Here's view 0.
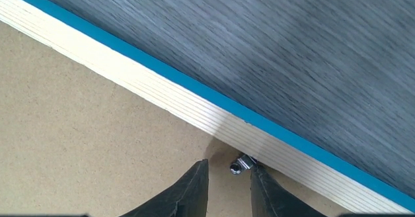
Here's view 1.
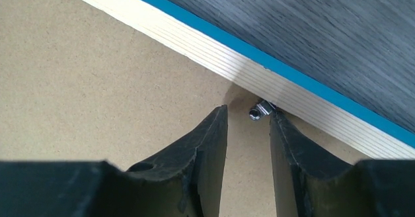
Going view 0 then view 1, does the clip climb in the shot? yes
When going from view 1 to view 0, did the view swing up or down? up
